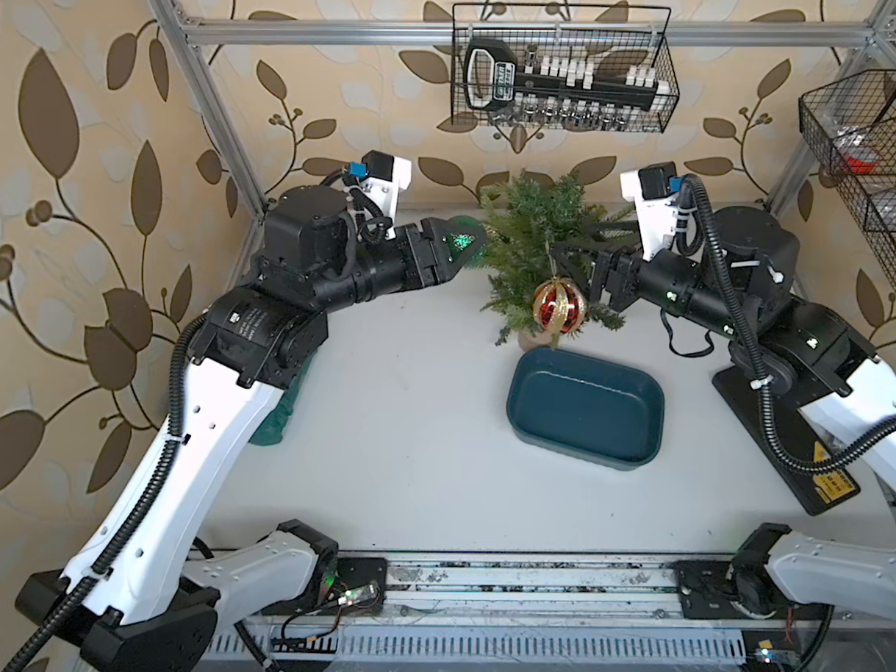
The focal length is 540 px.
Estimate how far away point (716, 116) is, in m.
1.090
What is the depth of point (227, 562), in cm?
53.7
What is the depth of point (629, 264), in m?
0.521
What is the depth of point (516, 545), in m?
0.796
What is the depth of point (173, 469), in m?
0.394
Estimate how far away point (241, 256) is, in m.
1.218
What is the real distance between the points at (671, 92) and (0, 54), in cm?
86.9
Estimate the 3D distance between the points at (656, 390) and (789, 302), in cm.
43.5
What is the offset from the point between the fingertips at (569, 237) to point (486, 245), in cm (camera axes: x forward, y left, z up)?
-3.5, 9.6, -1.1
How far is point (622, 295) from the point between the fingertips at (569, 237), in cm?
10.9
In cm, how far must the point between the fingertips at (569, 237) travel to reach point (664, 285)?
13.2
